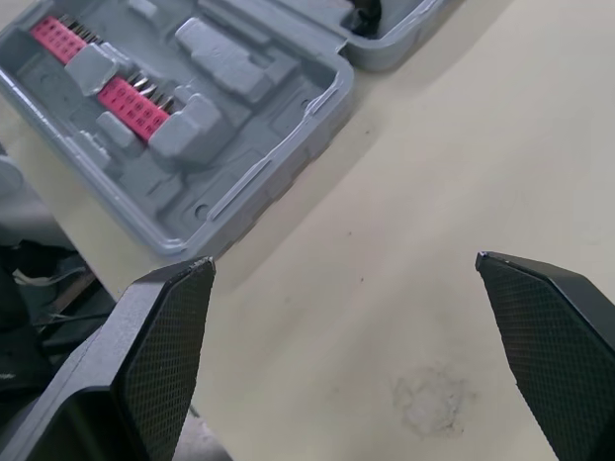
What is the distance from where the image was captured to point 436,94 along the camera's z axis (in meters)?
0.180

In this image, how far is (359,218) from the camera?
16.7 centimetres

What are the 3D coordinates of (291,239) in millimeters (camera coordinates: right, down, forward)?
(-7, 4, 170)

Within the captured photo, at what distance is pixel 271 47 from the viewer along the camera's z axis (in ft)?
0.618

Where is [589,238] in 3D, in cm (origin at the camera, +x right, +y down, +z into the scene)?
(10.7, 0.3, 14.6)

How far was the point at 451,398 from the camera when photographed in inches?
5.44

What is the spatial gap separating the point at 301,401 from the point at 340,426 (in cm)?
1.7

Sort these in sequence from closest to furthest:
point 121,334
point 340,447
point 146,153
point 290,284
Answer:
1. point 121,334
2. point 340,447
3. point 290,284
4. point 146,153

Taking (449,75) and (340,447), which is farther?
(449,75)

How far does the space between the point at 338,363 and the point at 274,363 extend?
0.026 meters

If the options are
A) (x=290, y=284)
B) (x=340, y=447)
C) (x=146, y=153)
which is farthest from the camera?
(x=146, y=153)

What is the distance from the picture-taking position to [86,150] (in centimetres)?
19.0

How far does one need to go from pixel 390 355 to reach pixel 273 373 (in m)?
0.046

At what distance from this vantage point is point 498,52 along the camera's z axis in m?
0.180

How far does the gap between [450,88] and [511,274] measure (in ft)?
0.403

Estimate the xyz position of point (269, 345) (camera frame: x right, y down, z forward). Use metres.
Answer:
(-0.015, 0.046, 0.157)

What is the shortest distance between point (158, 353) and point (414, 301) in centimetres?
10.8

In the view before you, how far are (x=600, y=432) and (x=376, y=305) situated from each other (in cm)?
9.5

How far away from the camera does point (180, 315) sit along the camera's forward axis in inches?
3.11

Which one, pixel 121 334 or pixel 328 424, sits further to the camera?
pixel 328 424

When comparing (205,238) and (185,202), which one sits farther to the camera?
(185,202)

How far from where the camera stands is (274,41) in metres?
0.188

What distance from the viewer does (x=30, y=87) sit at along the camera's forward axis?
0.741ft
